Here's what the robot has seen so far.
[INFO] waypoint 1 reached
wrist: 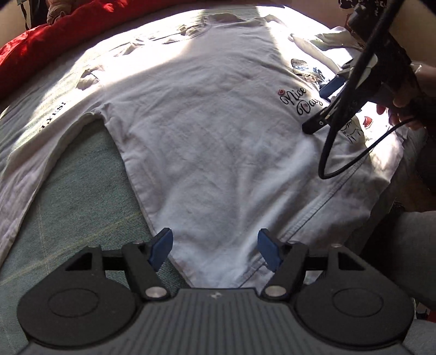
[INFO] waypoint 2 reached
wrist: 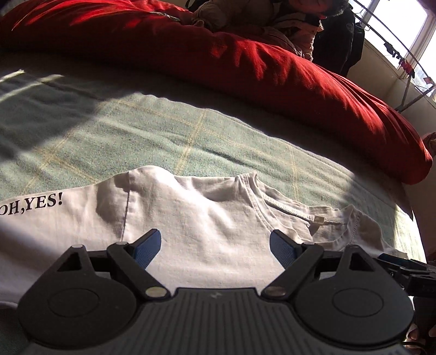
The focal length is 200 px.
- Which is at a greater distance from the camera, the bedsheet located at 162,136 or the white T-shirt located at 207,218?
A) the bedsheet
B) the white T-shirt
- A) the bedsheet
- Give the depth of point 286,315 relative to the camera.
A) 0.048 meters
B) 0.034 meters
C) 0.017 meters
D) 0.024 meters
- A) 0.048 meters
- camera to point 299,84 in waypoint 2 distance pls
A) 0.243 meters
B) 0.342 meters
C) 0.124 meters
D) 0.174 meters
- B) 0.342 meters
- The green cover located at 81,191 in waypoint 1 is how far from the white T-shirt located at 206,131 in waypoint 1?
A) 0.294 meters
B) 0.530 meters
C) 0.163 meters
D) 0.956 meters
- C) 0.163 meters
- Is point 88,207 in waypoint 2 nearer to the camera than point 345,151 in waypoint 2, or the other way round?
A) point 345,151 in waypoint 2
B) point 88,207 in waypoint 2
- B) point 88,207 in waypoint 2
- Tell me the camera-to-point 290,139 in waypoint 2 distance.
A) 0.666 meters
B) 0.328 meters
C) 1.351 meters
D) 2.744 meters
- B) 0.328 meters
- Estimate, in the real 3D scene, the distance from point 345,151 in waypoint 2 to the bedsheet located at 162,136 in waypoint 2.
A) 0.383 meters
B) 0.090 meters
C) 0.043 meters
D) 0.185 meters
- A) 0.383 meters
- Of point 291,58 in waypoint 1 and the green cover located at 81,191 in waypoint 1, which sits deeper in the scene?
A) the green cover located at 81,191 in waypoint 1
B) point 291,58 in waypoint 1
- B) point 291,58 in waypoint 1
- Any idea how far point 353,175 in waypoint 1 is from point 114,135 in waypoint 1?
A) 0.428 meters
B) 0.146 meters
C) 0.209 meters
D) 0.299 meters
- D) 0.299 meters
